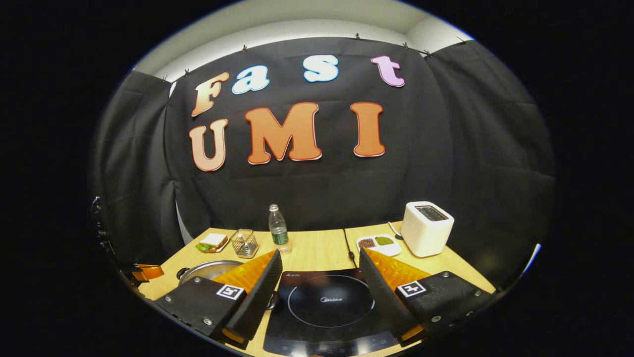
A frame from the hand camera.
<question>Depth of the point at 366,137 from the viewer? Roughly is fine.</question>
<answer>It's roughly 772 mm from the lens.</answer>
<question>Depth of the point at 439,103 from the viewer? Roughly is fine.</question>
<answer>It's roughly 702 mm from the lens.</answer>
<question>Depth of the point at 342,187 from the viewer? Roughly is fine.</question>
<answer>It's roughly 816 mm from the lens.</answer>
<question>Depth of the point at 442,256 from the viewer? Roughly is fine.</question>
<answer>It's roughly 384 mm from the lens.</answer>
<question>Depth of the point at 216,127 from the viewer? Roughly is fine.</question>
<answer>It's roughly 730 mm from the lens.</answer>
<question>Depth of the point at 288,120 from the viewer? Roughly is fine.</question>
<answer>It's roughly 744 mm from the lens.</answer>
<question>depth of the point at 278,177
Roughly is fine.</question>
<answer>That's 799 mm.</answer>
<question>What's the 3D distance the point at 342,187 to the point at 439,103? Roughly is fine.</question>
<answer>Just about 950 mm.</answer>
